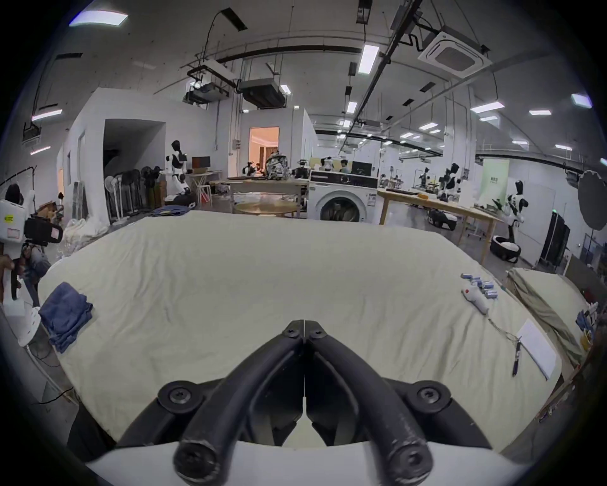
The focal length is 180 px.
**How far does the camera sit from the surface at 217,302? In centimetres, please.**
Around 38 centimetres.

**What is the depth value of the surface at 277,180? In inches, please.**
Around 65 inches.

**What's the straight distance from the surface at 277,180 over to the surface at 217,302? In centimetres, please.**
I get 148 centimetres.

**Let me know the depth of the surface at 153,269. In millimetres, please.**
That's 445 millimetres.

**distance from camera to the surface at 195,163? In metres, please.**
That's 4.35 metres.

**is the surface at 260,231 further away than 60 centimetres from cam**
yep

